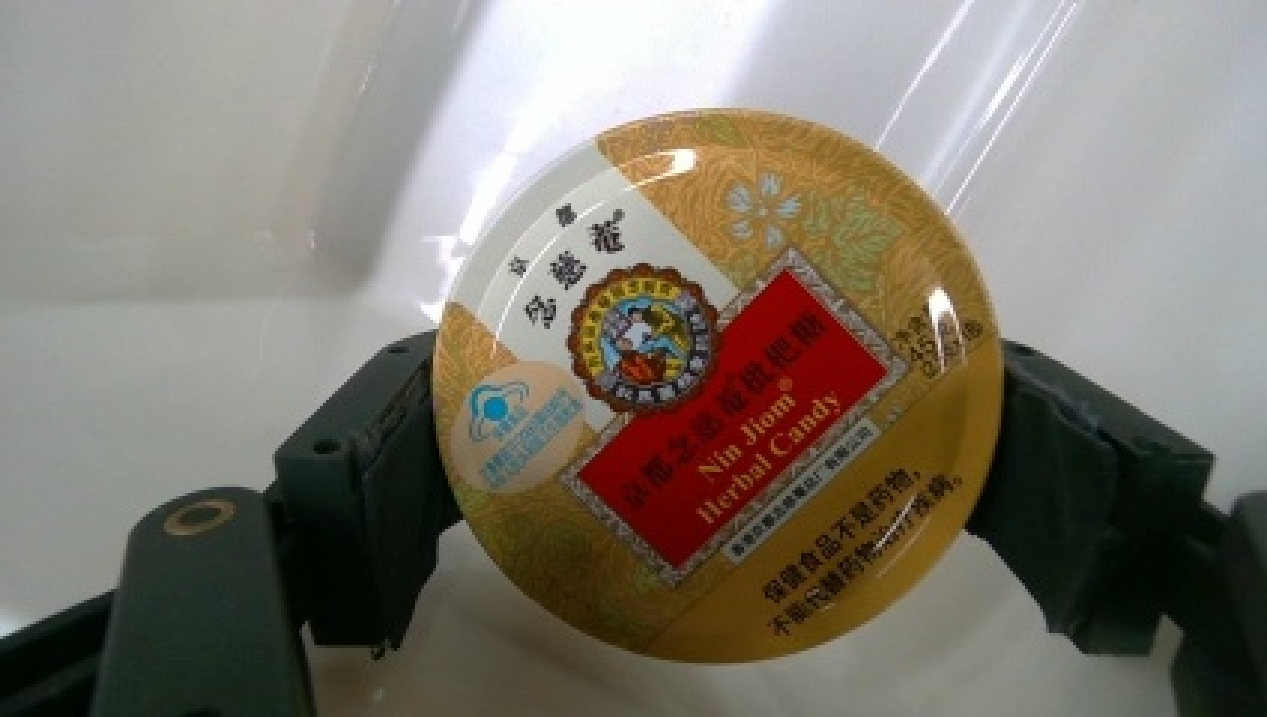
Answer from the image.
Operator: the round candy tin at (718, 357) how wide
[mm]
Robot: About 65 mm.
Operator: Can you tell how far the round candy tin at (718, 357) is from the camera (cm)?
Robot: Maybe 7.4 cm.
